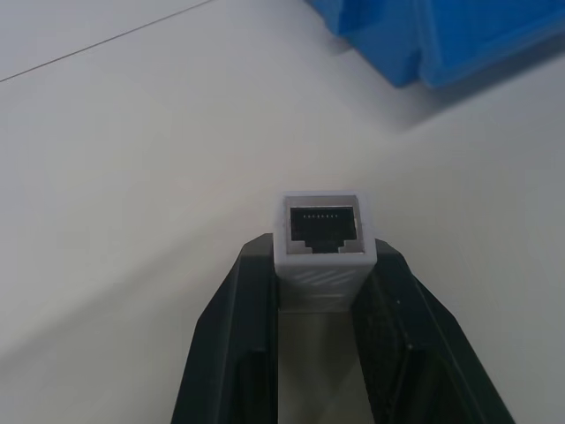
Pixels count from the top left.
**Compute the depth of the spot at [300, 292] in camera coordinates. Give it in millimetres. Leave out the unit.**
82

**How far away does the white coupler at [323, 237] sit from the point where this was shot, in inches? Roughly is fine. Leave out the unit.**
3

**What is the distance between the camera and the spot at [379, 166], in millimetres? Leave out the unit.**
124

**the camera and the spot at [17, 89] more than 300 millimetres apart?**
no

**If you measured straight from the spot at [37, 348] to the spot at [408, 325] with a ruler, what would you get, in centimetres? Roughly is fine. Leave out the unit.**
10

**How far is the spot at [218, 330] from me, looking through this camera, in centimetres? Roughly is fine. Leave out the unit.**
6

